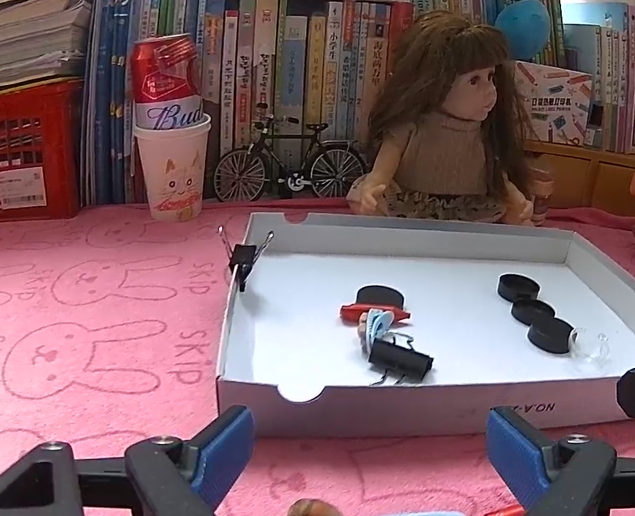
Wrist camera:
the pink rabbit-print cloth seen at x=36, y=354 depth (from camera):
11.1 in
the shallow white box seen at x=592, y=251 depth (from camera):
16.2 in
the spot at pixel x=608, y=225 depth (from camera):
22.9 in
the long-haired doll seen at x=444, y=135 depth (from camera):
19.1 in
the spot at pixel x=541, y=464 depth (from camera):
3.6 in
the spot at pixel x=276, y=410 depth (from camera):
8.8 in
